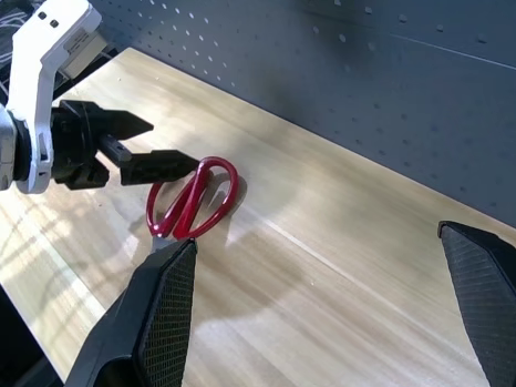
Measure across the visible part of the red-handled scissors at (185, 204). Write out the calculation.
Physical size ≈ 8.3 cm
Opposite edges: (149, 224), (237, 178)
Apparent size = √((237 - 149)² + (224 - 178)²) = 99 px
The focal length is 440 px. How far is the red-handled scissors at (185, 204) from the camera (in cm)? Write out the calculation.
Depth = focal length · physical size / apparent size = 440 · 8.3 / 99 = 36.9 cm
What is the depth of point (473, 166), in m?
0.282
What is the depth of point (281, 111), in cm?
40.6
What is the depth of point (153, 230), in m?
0.355
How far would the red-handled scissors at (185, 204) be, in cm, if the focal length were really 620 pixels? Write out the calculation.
Depth = focal length · physical size / apparent size = 620 · 8.3 / 99 = 52.0 cm
